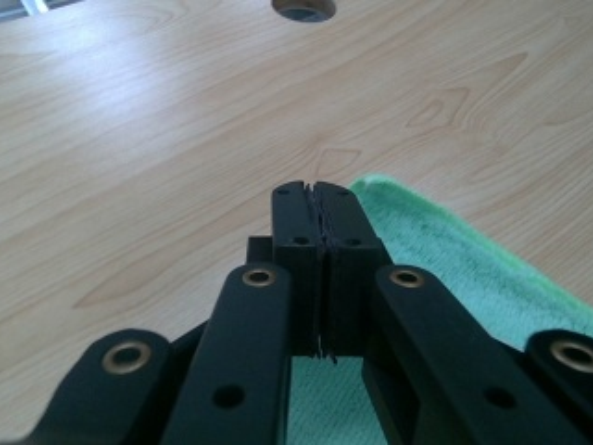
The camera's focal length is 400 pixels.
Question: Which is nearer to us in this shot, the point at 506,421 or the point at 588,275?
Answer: point at 506,421

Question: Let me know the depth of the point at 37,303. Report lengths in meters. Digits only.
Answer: 0.158

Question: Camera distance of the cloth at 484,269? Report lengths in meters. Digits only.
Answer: 0.177

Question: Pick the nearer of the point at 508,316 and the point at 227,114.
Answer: point at 508,316

